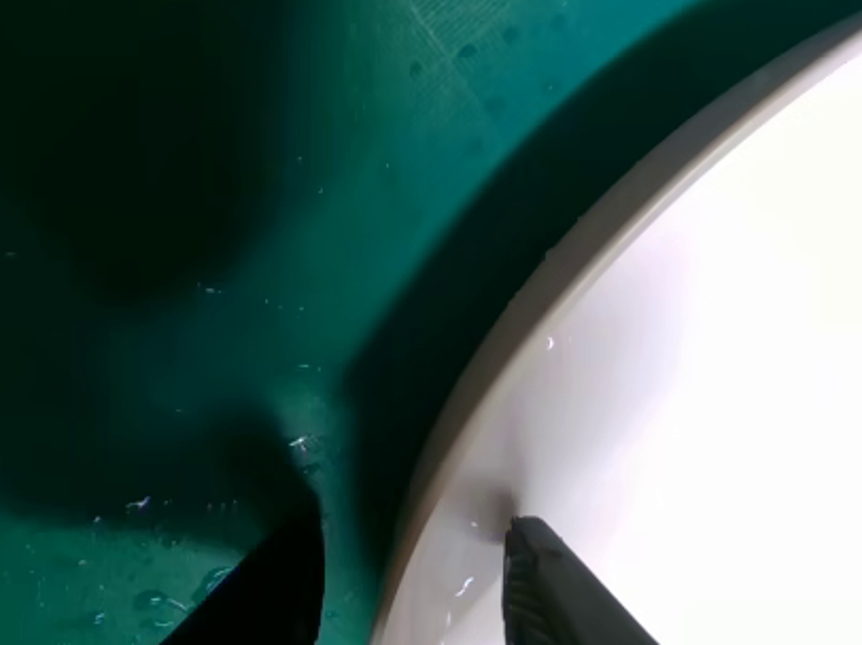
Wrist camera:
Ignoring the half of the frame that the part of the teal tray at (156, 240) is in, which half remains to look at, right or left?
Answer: Right.
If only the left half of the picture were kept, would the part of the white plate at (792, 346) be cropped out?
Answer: Yes.
